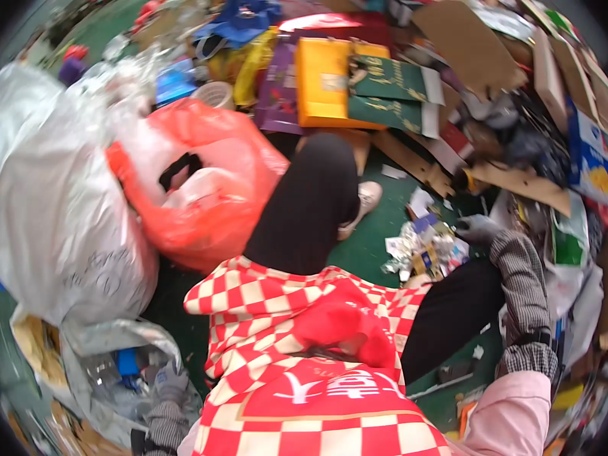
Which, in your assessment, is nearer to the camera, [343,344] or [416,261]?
[343,344]

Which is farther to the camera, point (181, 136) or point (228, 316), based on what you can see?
point (181, 136)

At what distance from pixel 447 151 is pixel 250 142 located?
29.45 inches

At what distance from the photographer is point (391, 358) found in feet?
0.959

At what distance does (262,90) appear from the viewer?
761 mm

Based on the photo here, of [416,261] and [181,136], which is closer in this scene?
[181,136]

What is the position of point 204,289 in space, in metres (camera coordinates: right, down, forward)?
(-0.176, 0.108, 0.376)

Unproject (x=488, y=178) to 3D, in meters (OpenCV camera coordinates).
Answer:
(0.734, -0.202, 0.698)

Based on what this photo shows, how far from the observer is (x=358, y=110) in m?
0.690

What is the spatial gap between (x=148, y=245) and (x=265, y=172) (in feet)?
1.522

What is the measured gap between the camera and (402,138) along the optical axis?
2.692 feet

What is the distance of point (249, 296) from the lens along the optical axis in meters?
0.333

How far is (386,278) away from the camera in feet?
2.436

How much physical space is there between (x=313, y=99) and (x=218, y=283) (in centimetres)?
62.2

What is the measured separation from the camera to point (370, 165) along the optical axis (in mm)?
827

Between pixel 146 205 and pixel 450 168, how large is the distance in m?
1.045

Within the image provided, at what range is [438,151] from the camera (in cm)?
78.4

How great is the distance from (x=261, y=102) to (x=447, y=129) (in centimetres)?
74.1

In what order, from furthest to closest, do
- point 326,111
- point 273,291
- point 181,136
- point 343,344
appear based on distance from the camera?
point 326,111
point 181,136
point 273,291
point 343,344

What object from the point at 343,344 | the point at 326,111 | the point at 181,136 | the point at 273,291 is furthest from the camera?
the point at 326,111

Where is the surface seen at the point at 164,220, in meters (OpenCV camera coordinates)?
(-0.334, -0.018, 0.486)

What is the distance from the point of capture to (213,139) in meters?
0.575

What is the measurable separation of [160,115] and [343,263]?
75.0 cm
